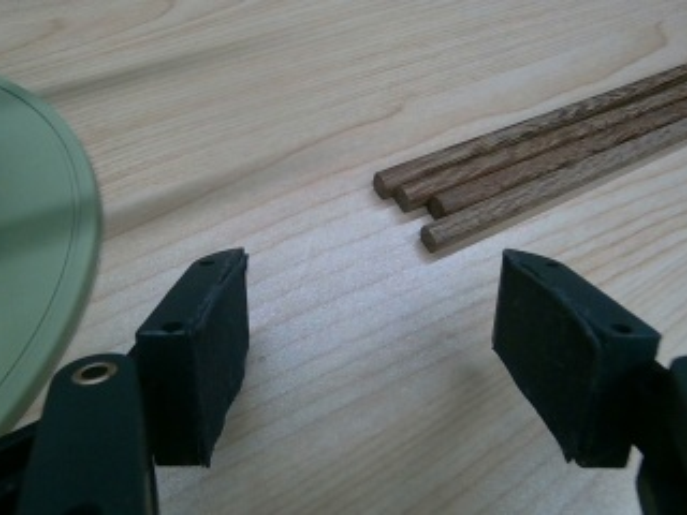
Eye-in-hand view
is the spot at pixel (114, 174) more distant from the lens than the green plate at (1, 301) yes
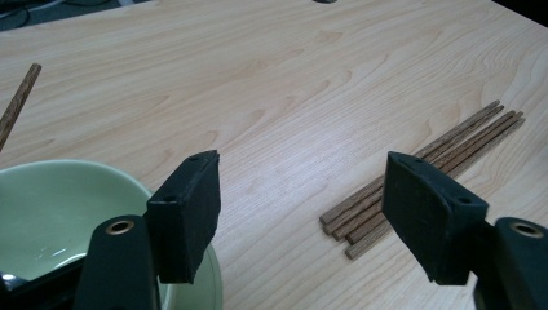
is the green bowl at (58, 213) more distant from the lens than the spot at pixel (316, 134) no
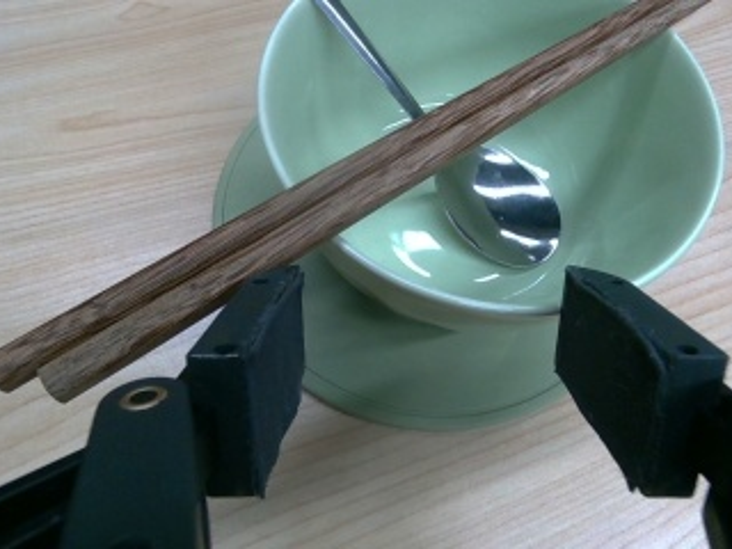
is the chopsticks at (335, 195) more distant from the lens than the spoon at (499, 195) no
